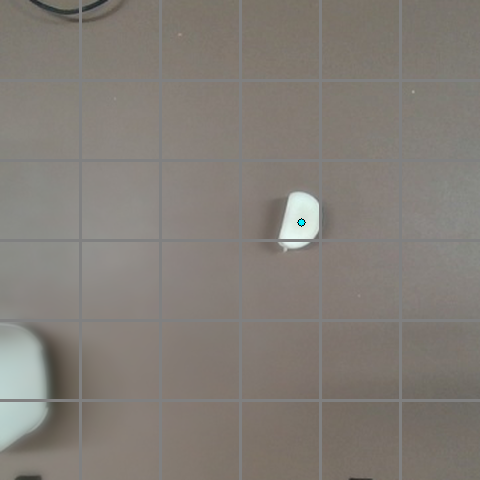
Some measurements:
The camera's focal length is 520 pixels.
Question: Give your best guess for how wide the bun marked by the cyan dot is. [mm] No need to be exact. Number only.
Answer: 45

